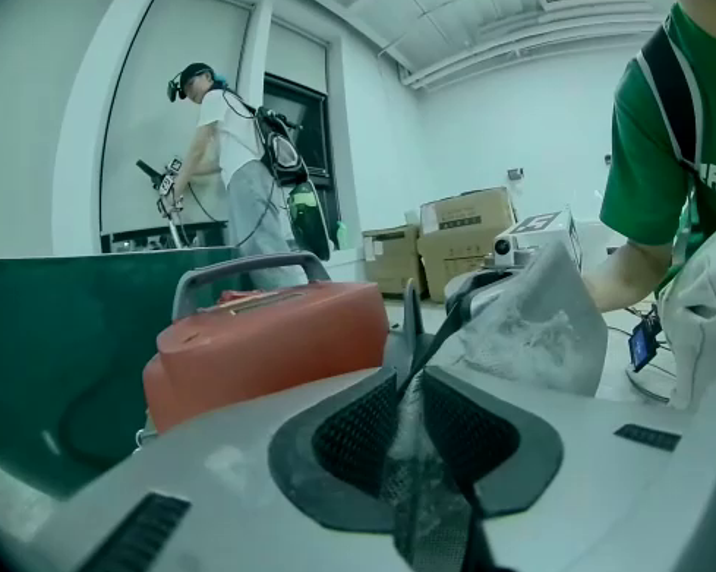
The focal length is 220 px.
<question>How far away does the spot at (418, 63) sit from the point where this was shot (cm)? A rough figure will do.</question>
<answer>Maybe 194 cm.</answer>
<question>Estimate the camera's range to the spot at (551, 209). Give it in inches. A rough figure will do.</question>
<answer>Approximately 68 in.</answer>
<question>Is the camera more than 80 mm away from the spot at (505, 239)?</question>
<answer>yes</answer>
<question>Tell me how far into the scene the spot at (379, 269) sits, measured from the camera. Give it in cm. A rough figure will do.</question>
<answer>162 cm or so.</answer>
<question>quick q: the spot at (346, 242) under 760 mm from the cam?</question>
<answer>no</answer>
